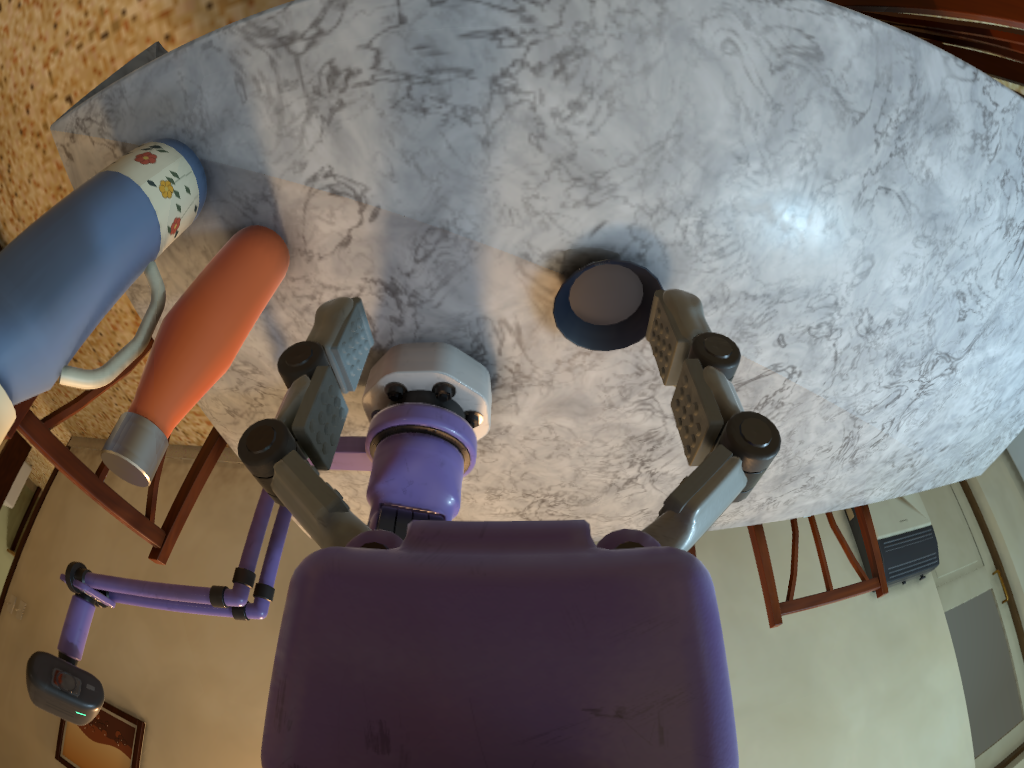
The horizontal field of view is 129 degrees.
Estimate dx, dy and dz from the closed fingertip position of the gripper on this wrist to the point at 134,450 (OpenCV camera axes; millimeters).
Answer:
(-236, 62, 87)

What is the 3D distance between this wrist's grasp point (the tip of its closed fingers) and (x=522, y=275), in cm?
30.9

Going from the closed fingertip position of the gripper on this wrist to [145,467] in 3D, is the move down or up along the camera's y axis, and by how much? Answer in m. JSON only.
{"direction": "down", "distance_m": 0.074}

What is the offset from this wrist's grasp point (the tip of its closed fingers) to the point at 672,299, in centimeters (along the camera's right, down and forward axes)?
(4.4, -0.2, -1.3)

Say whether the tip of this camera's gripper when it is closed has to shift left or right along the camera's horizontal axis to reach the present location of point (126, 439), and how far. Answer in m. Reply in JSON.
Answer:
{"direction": "left", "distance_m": 0.243}

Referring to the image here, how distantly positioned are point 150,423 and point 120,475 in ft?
0.15

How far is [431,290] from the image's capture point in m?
0.44

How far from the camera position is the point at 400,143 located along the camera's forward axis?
1.080ft

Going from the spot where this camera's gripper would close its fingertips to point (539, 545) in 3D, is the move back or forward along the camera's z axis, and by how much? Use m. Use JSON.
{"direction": "back", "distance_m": 0.066}

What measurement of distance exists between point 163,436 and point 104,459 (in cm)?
4.8

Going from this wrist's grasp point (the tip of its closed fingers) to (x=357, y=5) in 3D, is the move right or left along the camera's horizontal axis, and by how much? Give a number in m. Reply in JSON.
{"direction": "left", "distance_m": 0.113}

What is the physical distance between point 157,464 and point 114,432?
3.7 centimetres

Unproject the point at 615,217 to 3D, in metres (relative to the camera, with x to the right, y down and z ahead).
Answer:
(0.092, -0.148, 0.379)

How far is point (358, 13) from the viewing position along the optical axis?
24.7 centimetres

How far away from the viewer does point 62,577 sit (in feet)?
1.00

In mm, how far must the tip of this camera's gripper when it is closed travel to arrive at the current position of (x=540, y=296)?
323

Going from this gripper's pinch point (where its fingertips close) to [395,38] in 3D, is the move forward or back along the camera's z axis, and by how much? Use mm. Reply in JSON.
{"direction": "forward", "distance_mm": 136}

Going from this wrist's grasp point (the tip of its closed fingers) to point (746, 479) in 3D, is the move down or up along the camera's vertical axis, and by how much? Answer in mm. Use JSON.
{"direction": "down", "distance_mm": 40}

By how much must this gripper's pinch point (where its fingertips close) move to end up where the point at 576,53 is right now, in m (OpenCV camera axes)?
(0.049, -0.226, 0.147)

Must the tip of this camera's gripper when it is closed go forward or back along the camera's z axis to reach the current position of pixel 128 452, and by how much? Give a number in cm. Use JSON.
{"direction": "forward", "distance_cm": 8.3}
